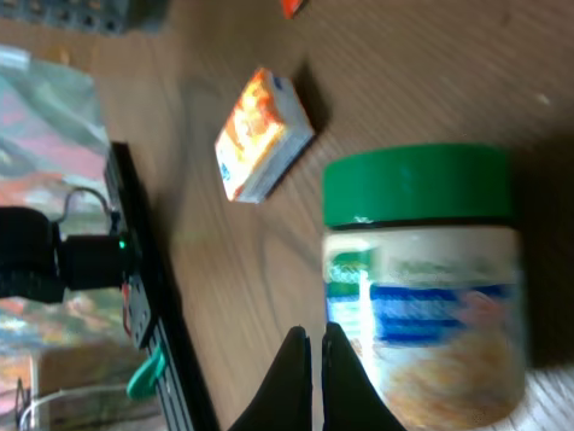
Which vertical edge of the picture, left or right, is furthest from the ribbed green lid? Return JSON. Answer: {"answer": "left"}
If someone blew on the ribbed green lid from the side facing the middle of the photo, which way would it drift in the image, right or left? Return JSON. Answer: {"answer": "right"}
